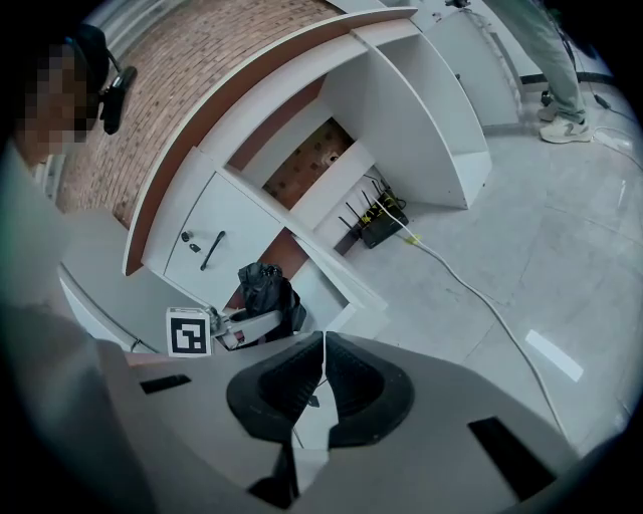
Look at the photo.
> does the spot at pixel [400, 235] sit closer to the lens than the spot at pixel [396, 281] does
nope
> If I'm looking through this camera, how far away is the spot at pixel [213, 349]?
17 cm
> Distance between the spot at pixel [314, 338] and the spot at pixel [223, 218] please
31 cm
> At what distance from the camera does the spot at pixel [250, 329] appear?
22 cm
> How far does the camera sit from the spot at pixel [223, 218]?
28 cm
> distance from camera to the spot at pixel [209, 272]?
31 cm
